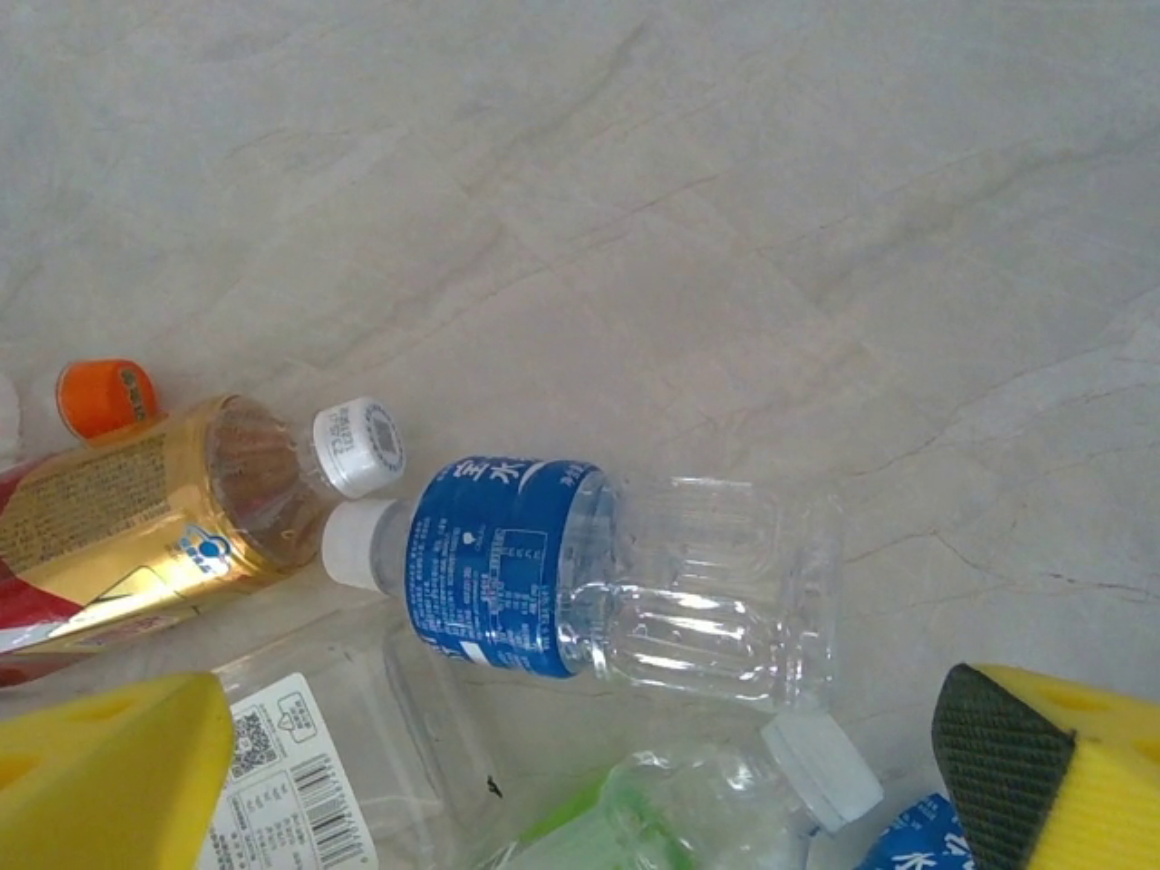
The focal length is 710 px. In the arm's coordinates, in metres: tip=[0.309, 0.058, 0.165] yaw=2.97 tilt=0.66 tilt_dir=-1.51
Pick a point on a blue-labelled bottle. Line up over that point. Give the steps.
Blue-labelled bottle: pixel (553, 570)
Where the gripper would land: (644, 636)
Offset right in the picture ≈ -0.023 m
Offset up in the picture ≈ 0.017 m
Picture right, in the arm's axes = (cos(yaw), sin(yaw)) = (cos(2.97), sin(2.97)) = (-0.985, 0.171)
Picture up, in the arm's axes = (-sin(yaw), cos(yaw)) = (-0.171, -0.985)
Move = offset right × picture right + offset up × picture up = -0.023 × (-0.985, 0.171) + 0.017 × (-0.171, -0.985) = (0.020, -0.021) m
New position = tip + move = (0.309, 0.058) + (0.020, -0.021) = (0.329, 0.037) m
Length of the move = √(0.020² + (-0.021)²) = 0.029 m
Lined up before the move (within 0.02 m)? 0.029 ≥ 0.02, so no
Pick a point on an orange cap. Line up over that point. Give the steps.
Orange cap: pixel (106, 397)
Where the gripper would land: (644, 636)
Offset right in the picture ≈ -0.200 m
Offset up in the picture ≈ 0.081 m
Picture right, in the arm's axes = (cos(yaw), sin(yaw)) = (cos(2.97), sin(2.97)) = (-0.985, 0.171)
Picture up, in the arm's axes = (-sin(yaw), cos(yaw)) = (-0.171, -0.985)
Move = offset right × picture right + offset up × picture up = -0.200 × (-0.985, 0.171) + 0.081 × (-0.171, -0.985) = (0.183, -0.114) m
New position = tip + move = (0.309, 0.058) + (0.183, -0.114) = (0.492, -0.056) m
Length of the move = √(0.183² + (-0.114)²) = 0.216 m
Lined up before the move (within 0.02 m)? 0.216 ≥ 0.02, so no
